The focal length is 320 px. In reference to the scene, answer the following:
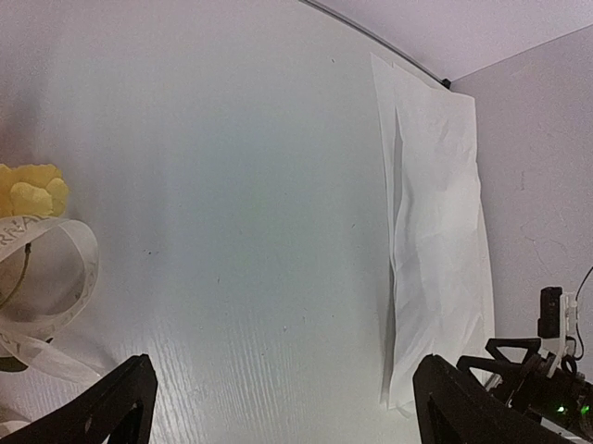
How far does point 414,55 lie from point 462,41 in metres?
0.117

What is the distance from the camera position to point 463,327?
1.601 feet

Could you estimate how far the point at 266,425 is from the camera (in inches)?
9.35

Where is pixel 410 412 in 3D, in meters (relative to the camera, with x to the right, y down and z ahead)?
(0.170, 0.274, 0.361)

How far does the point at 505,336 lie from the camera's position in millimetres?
611

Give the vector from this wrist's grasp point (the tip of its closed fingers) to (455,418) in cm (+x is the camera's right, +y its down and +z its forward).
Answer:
(4.6, 0.5, -2.7)

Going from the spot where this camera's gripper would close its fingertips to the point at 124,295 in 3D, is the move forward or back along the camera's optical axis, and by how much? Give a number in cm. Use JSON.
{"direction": "forward", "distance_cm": 10.2}

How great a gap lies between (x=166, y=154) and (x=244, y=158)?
7.2cm

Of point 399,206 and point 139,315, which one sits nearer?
point 139,315

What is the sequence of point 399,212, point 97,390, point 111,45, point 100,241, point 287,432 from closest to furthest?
point 97,390 < point 100,241 < point 111,45 < point 287,432 < point 399,212

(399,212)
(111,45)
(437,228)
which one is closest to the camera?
(111,45)

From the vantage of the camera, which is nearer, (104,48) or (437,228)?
(104,48)

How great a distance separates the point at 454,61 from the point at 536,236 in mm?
451

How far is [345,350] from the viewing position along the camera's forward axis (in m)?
0.308

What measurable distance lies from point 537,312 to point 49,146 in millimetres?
881

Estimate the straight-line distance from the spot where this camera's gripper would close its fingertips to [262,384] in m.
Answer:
0.179

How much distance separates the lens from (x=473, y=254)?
1.835 ft

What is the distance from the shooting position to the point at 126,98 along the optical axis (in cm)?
21.9

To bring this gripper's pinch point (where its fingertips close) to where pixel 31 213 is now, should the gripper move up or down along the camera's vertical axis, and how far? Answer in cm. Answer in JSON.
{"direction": "up", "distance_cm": 5.3}

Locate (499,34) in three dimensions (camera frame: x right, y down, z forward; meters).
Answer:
(0.460, -0.396, 0.501)

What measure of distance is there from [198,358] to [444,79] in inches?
32.62

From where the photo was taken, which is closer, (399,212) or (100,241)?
(100,241)

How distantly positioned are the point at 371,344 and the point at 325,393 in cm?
8.3

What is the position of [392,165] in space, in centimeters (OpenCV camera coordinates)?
(14.5, -7.2, 42.1)

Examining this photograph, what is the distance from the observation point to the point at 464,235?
0.540 m

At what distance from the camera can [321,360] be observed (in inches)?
11.31

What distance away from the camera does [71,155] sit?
18.7 cm
